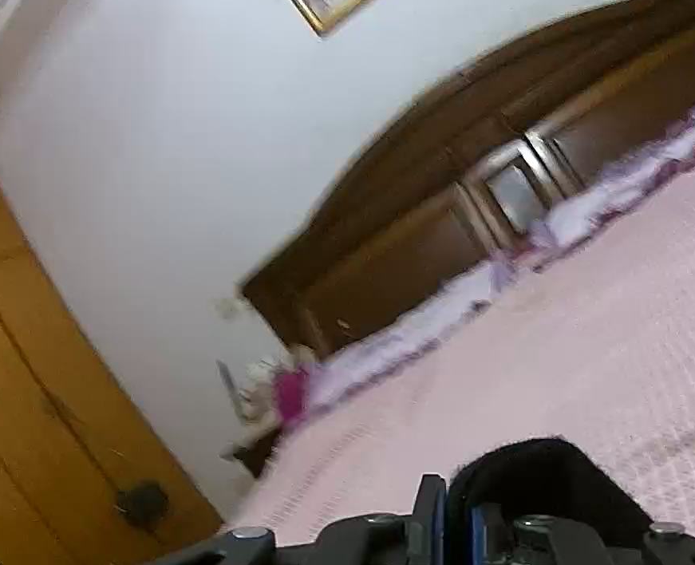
In this image, the depth of the spot at pixel (503, 316) is roughly 45.0 inches.
The range from the camera to the spot at pixel (219, 165) is 92.0 inches.
A straight line from the spot at pixel (540, 292) to the spot at pixel (503, 316) would be 3.5 inches long.
The range from the camera to the spot at pixel (152, 313) is 102.6 inches.
